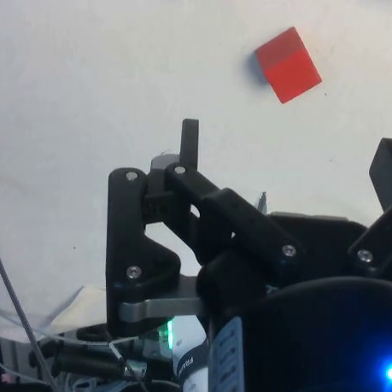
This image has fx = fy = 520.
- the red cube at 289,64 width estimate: 2.0 inches
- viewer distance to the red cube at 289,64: 21.3 inches
